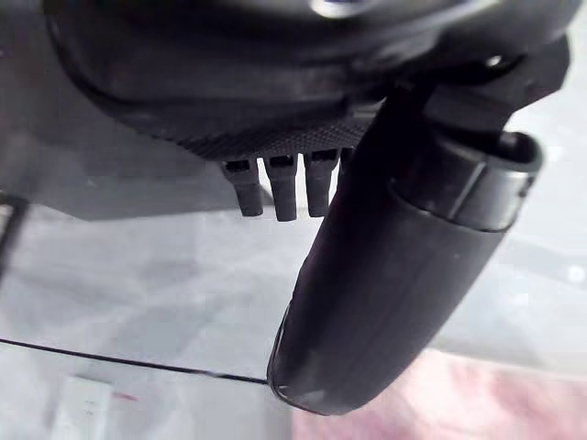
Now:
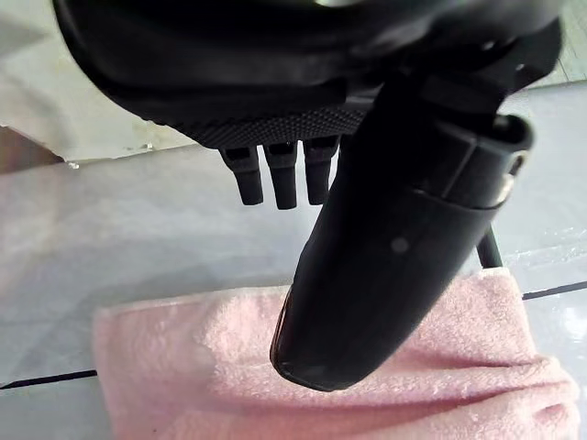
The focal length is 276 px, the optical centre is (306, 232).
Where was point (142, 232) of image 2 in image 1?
hidden
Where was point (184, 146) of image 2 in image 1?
hidden
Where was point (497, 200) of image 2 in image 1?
on the gripper
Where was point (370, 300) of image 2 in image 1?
on the gripper
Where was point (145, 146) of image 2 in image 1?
hidden
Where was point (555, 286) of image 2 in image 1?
out of view
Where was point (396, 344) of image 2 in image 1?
on the gripper
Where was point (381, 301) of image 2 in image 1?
on the gripper
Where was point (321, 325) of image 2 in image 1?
on the gripper
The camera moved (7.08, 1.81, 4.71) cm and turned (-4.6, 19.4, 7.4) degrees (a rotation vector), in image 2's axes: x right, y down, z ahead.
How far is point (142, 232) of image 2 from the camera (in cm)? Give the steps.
Same point in image 1: hidden, so can't triangulate
Estimated depth ~ 28.6 cm
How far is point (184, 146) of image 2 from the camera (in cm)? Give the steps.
Same point in image 1: hidden, so can't triangulate
Estimated depth ~ 30.6 cm
